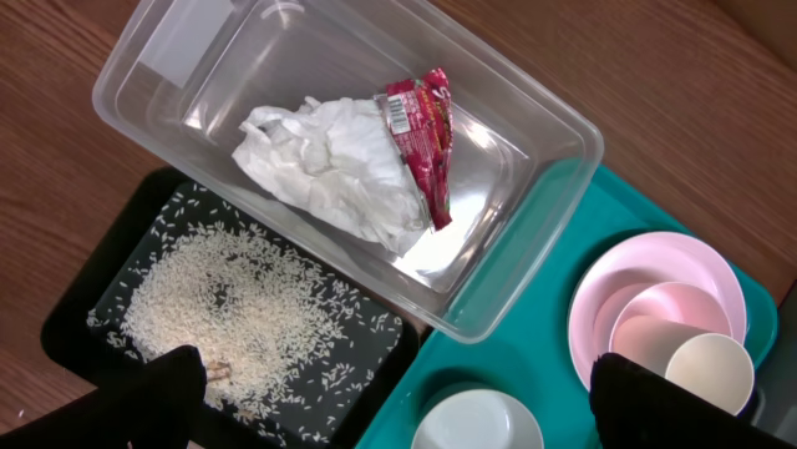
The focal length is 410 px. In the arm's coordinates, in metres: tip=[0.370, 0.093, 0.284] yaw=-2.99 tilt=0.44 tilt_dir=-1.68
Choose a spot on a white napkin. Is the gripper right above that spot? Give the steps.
White napkin: pixel (316, 154)
Going straight down, the gripper lands at: (363, 251)
Offset right in the picture ≈ -0.041 m
Offset up in the picture ≈ 0.085 m
Picture right, in the arm's axes = (cos(yaw), sin(yaw)) = (cos(-2.99), sin(-2.99)) = (-0.989, -0.151)
Picture up, in the arm's axes = (-sin(yaw), cos(yaw)) = (0.151, -0.989)
Move = offset right * picture right + offset up * picture up = -0.041 * (-0.989, -0.151) + 0.085 * (0.151, -0.989) = (0.053, -0.078) m
Target = tip + move = (0.370, 0.093) + (0.053, -0.078) = (0.423, 0.015) m
Distance to move = sqrt(0.053^2 + (-0.078)^2) = 0.094 m
Lined up (within 0.02 m)? 0.094 >= 0.02, so no
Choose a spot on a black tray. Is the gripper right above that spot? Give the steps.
Black tray: pixel (79, 349)
Going straight down, the gripper lands at: (363, 251)
Offset right in the picture ≈ -0.252 m
Offset up in the picture ≈ -0.087 m
Picture right, in the arm's axes = (cos(yaw), sin(yaw)) = (cos(-2.99), sin(-2.99)) = (-0.989, -0.151)
Picture up, in the arm's axes = (-sin(yaw), cos(yaw)) = (0.151, -0.989)
Move = offset right * picture right + offset up * picture up = -0.252 * (-0.989, -0.151) + (-0.087) * (0.151, -0.989) = (0.236, 0.124) m
Target = tip + move = (0.370, 0.093) + (0.236, 0.124) = (0.606, 0.217) m
Distance to move = sqrt(0.236^2 + 0.124^2) = 0.267 m
Lined up (within 0.02 m)? 0.267 >= 0.02, so no
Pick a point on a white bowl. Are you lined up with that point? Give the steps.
White bowl: pixel (480, 419)
Going straight down, the gripper lands at: (363, 251)
Offset right in the picture ≈ 0.114 m
Offset up in the picture ≈ -0.166 m
Picture right, in the arm's axes = (cos(yaw), sin(yaw)) = (cos(-2.99), sin(-2.99)) = (-0.989, -0.151)
Picture up, in the arm's axes = (-sin(yaw), cos(yaw)) = (0.151, -0.989)
Move = offset right * picture right + offset up * picture up = 0.114 * (-0.989, -0.151) + (-0.166) * (0.151, -0.989) = (-0.138, 0.147) m
Target = tip + move = (0.370, 0.093) + (-0.138, 0.147) = (0.232, 0.240) m
Distance to move = sqrt((-0.138)^2 + 0.147^2) = 0.202 m
Lined up (within 0.02 m)? 0.202 >= 0.02, so no
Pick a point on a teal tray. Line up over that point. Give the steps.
Teal tray: pixel (518, 362)
Going straight down, the gripper lands at: (363, 251)
Offset right in the picture ≈ 0.154 m
Offset up in the picture ≈ -0.112 m
Picture right, in the arm's axes = (cos(yaw), sin(yaw)) = (cos(-2.99), sin(-2.99)) = (-0.989, -0.151)
Picture up, in the arm's axes = (-sin(yaw), cos(yaw)) = (0.151, -0.989)
Move = offset right * picture right + offset up * picture up = 0.154 * (-0.989, -0.151) + (-0.112) * (0.151, -0.989) = (-0.169, 0.088) m
Target = tip + move = (0.370, 0.093) + (-0.169, 0.088) = (0.201, 0.181) m
Distance to move = sqrt((-0.169)^2 + 0.088^2) = 0.191 m
Lined up already (within 0.02 m)? 0.191 >= 0.02, so no
